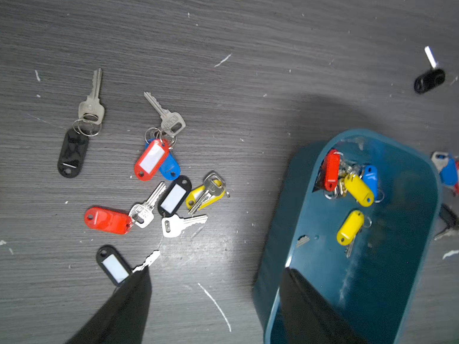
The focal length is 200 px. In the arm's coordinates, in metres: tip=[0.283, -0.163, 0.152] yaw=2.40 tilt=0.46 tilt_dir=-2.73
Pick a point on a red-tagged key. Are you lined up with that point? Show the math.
Red-tagged key: pixel (102, 219)
Spot straight below the gripper: (186, 210)
Error right in the picture ~ -0.091 m
Error up in the picture ~ -0.005 m
Picture right, in the arm's axes = (cos(yaw), sin(yaw)) = (cos(2.40), sin(2.40)) = (-0.737, 0.675)
Picture up, in the arm's axes = (-sin(yaw), cos(yaw)) = (-0.675, -0.737)
Move = error right * picture right + error up * picture up = -0.091 * (-0.737, 0.675) + (-0.005) * (-0.675, -0.737) = (0.070, -0.058) m
Target = tip + move = (0.283, -0.163) + (0.070, -0.058) = (0.353, -0.221) m
Distance to move = sqrt(0.070**2 + (-0.058)**2) = 0.091 m
Lined up (within 0.02 m)? 0.091 >= 0.02, so no
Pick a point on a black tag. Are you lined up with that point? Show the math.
Black tag: pixel (74, 146)
Spot straight below the gripper: (186, 210)
Error right in the picture ~ -0.115 m
Error up in the picture ~ 0.067 m
Picture right, in the arm's axes = (cos(yaw), sin(yaw)) = (cos(2.40), sin(2.40)) = (-0.737, 0.675)
Picture up, in the arm's axes = (-sin(yaw), cos(yaw)) = (-0.675, -0.737)
Move = error right * picture right + error up * picture up = -0.115 * (-0.737, 0.675) + 0.067 * (-0.675, -0.737) = (0.040, -0.127) m
Target = tip + move = (0.283, -0.163) + (0.040, -0.127) = (0.323, -0.290) m
Distance to move = sqrt(0.040**2 + (-0.127)**2) = 0.133 m
Lined up (within 0.02 m)? 0.133 >= 0.02, so no
